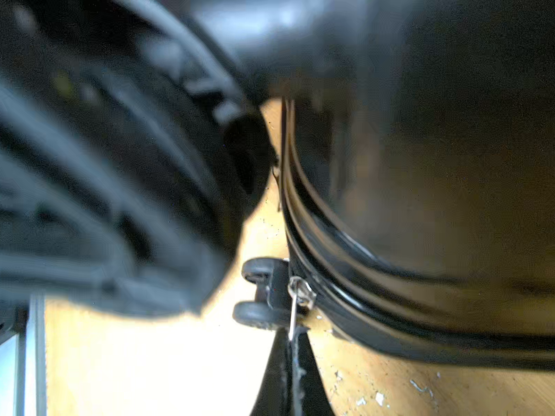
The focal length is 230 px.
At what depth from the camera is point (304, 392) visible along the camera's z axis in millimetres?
63

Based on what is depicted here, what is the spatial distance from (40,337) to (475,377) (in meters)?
0.38

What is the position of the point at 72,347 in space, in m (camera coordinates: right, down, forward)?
(-0.198, 0.125, 0.228)

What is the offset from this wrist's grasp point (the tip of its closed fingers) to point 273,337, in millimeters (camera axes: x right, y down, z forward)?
(-5, 50, 98)

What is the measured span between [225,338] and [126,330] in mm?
102

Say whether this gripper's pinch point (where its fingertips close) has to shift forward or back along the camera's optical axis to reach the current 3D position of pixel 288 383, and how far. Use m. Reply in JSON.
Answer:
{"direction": "back", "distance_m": 0.028}

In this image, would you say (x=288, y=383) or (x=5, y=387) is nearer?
(x=288, y=383)

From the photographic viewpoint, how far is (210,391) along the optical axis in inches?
7.22

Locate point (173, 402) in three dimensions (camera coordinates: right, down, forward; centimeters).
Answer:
(-8.2, 14.3, 18.5)

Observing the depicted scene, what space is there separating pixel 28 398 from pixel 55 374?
0.93 inches

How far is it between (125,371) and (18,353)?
0.419 feet

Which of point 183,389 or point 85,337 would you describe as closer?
point 183,389

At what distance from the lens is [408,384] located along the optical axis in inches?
6.33

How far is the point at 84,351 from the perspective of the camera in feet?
0.73

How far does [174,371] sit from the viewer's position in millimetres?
197

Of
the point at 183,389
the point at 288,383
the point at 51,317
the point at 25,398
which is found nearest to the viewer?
the point at 288,383

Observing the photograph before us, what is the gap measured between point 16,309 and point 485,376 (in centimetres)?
42.9

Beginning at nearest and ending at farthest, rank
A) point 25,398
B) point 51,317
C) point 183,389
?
point 183,389 < point 25,398 < point 51,317

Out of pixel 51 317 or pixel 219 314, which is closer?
pixel 219 314

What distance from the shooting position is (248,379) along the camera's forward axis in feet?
0.60

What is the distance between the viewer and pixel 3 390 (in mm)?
220

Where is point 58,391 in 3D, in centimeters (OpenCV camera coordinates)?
(-19.4, 15.2, 20.9)

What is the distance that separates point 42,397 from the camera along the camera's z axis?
20.9cm

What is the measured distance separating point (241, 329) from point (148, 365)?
0.285 ft

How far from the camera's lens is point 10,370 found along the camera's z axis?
0.749 ft

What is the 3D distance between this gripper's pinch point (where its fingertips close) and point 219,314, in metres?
0.14
